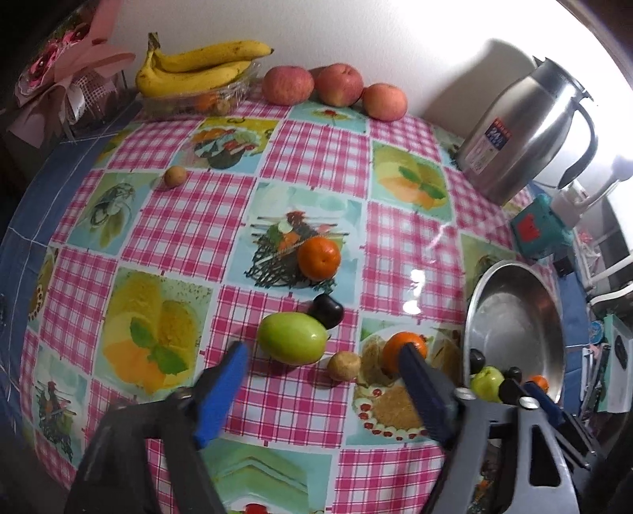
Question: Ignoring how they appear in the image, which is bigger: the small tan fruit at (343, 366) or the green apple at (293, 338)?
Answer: the green apple

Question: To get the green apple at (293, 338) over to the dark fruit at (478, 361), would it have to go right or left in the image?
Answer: right

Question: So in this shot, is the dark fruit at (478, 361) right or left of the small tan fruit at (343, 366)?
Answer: right

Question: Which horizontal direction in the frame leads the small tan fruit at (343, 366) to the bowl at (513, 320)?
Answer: right

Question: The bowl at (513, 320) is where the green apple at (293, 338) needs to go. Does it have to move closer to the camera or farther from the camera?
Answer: farther

